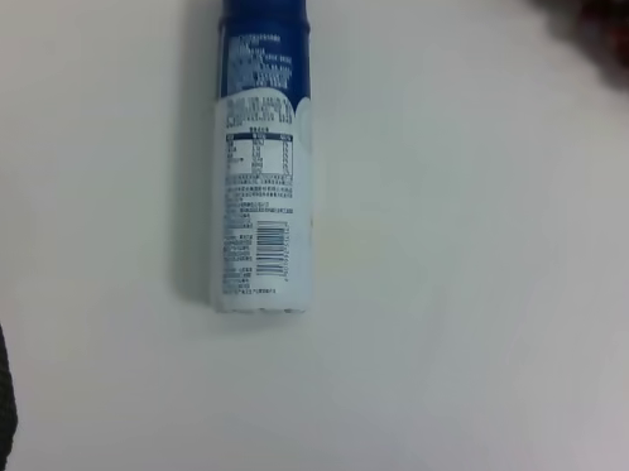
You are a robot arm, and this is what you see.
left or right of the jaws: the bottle left
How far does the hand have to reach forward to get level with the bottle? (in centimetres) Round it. 23
